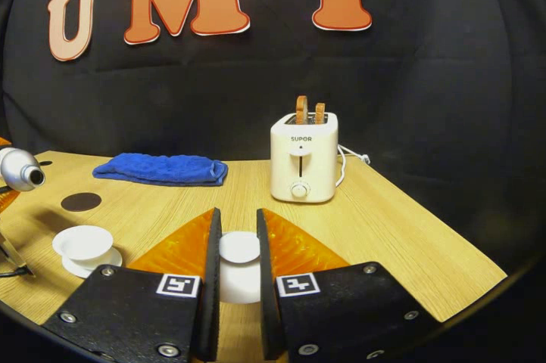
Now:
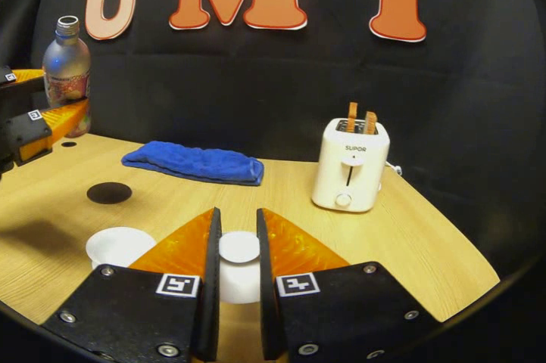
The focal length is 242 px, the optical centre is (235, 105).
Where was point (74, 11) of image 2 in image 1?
[38, 35]
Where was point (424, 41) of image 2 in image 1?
[371, 29]
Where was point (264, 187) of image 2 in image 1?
[227, 186]
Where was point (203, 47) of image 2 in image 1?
[157, 59]
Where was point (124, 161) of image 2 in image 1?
[95, 173]
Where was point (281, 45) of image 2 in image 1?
[229, 49]
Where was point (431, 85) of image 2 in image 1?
[384, 71]
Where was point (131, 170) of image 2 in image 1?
[101, 181]
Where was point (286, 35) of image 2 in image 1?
[233, 39]
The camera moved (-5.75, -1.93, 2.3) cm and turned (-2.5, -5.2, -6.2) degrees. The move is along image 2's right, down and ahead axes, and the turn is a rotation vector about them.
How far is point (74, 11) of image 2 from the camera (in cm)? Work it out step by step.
Match in image 1: (38, 35)
Lens distortion: too large to triangulate
Estimated depth ≈ 78.7 cm
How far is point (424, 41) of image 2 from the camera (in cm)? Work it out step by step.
Match in image 1: (371, 29)
Lens distortion: too large to triangulate
Estimated depth ≈ 43.2 cm
